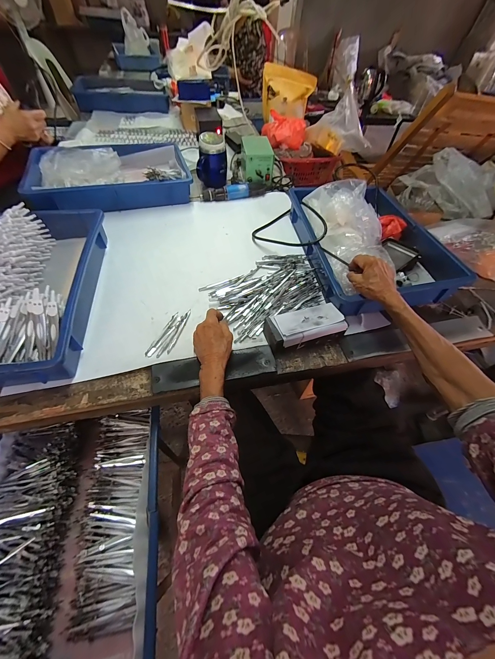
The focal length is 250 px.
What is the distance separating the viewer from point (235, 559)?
9.36 inches

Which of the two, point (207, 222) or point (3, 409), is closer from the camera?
point (3, 409)

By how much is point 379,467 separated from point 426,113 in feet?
4.45

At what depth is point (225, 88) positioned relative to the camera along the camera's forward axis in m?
1.51

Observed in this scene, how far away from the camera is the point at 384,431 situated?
1.572 feet

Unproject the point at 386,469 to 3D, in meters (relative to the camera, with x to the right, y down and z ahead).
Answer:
(0.252, 0.254, 0.458)

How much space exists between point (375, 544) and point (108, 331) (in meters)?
0.51

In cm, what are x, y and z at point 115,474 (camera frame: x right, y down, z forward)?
(-25.5, 27.9, 48.5)

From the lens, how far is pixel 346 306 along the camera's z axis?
49.9cm

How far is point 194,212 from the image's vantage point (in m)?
0.77

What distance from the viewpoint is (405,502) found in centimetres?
28.2

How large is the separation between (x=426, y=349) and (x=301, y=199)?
1.668ft

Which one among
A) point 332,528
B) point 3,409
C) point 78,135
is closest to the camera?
point 332,528

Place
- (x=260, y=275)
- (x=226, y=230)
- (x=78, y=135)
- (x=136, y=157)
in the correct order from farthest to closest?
1. (x=78, y=135)
2. (x=136, y=157)
3. (x=226, y=230)
4. (x=260, y=275)

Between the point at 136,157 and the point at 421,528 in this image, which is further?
the point at 136,157

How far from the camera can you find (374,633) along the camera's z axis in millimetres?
174

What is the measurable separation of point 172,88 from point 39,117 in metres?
0.89

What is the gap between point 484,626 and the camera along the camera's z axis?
160 millimetres

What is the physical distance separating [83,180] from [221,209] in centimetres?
42.3

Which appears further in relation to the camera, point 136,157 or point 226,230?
point 136,157

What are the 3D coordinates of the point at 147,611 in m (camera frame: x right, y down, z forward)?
(-0.140, 0.396, 0.353)

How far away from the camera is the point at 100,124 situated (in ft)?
3.86

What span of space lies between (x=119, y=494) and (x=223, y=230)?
26.06 inches
